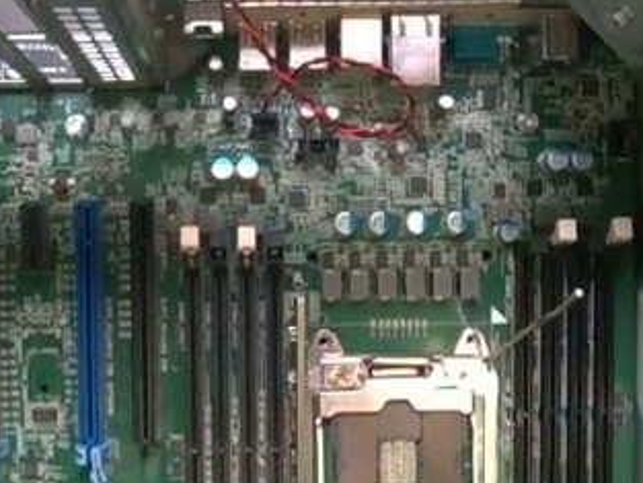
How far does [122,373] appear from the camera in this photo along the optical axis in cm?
30.1

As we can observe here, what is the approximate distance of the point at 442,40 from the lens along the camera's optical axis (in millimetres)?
307

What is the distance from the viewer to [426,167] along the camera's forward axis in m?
0.316

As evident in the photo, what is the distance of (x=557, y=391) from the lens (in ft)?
1.026

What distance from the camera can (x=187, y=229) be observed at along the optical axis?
28.8cm

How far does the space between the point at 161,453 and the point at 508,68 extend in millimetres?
197

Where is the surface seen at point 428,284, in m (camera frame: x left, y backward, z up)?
(-0.040, -0.313, -0.017)

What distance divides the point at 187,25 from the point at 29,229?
0.306ft

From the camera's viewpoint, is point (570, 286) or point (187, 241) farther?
point (570, 286)

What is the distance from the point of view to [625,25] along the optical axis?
0.253m

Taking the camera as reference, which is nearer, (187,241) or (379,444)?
(187,241)

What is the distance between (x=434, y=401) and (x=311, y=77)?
13.1 centimetres

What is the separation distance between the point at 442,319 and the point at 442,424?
4.0 cm

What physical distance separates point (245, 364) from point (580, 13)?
165mm

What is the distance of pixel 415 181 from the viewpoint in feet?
1.032

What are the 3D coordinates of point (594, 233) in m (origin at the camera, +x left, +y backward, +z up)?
(-0.098, -0.304, 0.002)

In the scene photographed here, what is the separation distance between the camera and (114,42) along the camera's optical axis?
9.64 inches

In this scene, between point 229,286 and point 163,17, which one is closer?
point 163,17

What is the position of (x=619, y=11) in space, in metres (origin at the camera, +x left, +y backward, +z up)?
(-0.086, -0.248, 0.066)

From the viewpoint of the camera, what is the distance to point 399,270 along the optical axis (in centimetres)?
31.2

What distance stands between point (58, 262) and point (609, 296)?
0.209 meters
